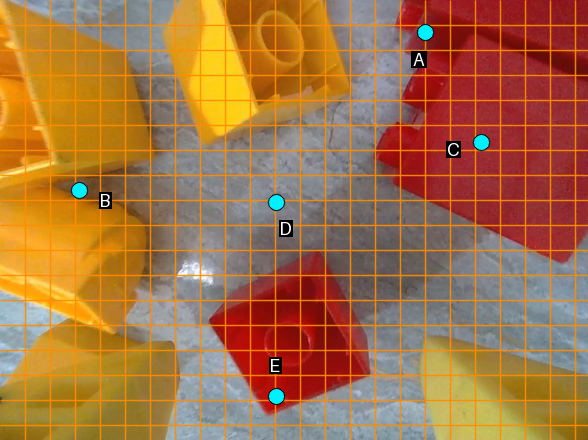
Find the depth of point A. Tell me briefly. Maybe 3.0 in.
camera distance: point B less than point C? Nope
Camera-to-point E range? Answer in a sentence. It's about 3.8 in away.
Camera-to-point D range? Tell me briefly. Around 4.3 in.
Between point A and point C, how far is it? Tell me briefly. Straight line: 1.1 in.
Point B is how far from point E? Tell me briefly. 3.6 in or so.
